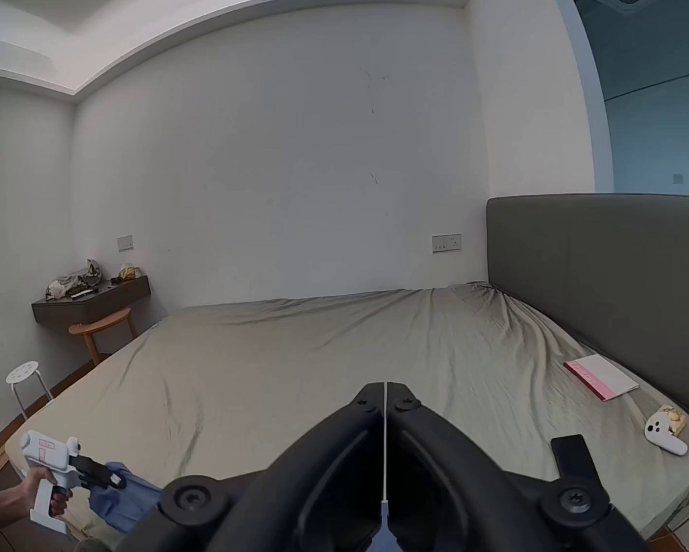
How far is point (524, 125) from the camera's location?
945 mm

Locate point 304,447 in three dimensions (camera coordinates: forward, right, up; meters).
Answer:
(0.068, -0.012, -0.047)

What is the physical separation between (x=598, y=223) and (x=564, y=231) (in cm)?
17.7

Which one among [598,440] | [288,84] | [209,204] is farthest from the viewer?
[209,204]

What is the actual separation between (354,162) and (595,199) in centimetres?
117.8

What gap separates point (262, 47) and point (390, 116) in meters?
0.958

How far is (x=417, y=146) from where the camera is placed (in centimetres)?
138.8

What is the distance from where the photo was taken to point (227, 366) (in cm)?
92.6

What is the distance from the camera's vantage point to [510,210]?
1123mm

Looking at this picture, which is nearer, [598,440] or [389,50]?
[598,440]

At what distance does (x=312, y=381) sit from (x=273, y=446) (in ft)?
0.900

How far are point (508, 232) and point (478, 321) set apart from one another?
1.616 feet

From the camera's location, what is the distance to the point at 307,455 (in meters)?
0.064

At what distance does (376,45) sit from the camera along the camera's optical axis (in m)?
1.259

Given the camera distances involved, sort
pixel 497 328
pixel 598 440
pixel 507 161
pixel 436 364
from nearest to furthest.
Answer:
pixel 598 440 < pixel 436 364 < pixel 497 328 < pixel 507 161

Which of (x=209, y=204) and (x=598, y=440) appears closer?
(x=598, y=440)

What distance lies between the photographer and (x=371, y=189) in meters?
1.463

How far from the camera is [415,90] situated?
1311 mm

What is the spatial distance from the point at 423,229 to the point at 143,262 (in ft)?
6.198

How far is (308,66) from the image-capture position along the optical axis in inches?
52.04

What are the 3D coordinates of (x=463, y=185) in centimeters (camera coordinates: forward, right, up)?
(141.5, 66.4, 51.8)

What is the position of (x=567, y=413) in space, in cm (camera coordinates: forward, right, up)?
(44.8, 50.5, -33.1)

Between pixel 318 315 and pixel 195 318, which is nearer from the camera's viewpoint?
pixel 318 315
